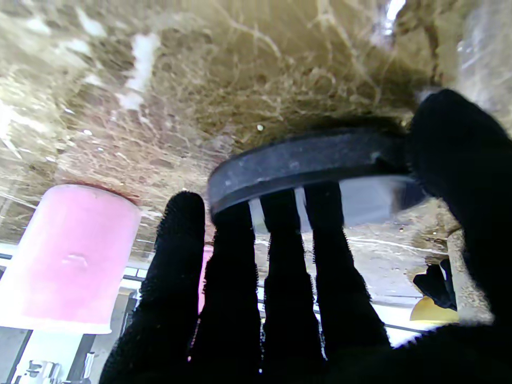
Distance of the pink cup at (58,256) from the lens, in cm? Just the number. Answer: 15.5
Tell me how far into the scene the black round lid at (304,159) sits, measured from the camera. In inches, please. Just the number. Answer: 3.3
